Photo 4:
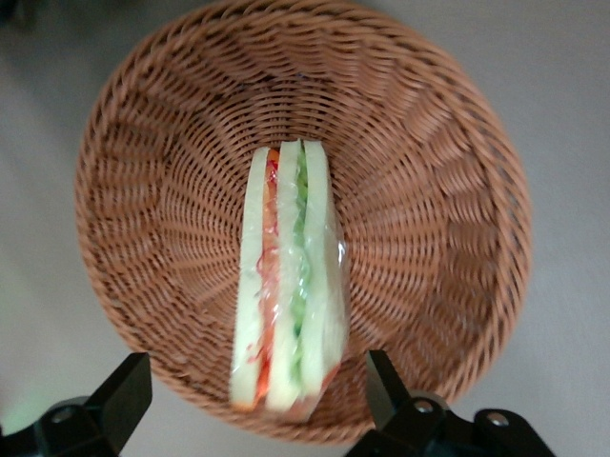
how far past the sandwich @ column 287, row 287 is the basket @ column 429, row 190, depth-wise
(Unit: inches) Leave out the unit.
2.0

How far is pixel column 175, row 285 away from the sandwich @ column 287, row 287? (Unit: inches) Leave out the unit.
6.2

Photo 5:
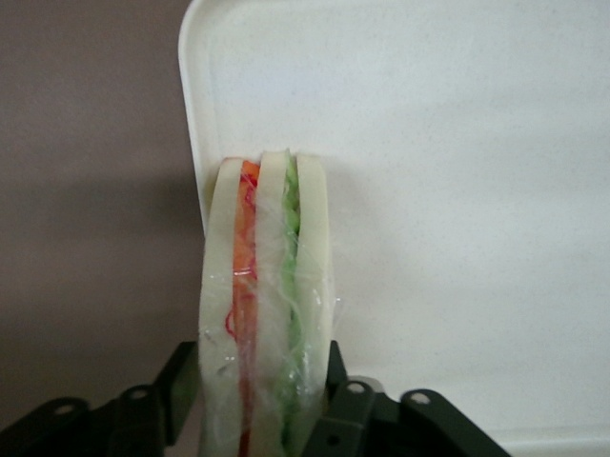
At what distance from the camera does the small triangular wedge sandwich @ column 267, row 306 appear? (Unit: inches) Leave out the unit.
5.1

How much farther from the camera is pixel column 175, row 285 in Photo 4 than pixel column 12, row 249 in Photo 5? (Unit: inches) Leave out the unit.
4.3

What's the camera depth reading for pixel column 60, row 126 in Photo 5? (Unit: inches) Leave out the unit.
7.1

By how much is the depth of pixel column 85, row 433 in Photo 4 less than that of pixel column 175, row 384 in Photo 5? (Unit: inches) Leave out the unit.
1.1

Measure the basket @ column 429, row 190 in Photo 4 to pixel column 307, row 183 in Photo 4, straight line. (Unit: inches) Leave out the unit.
3.2

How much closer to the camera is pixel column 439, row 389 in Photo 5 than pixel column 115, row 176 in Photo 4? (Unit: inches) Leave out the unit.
1.6

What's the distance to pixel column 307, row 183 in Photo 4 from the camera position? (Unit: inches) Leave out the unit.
8.5

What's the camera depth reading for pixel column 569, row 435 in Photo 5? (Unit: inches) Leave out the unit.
8.9

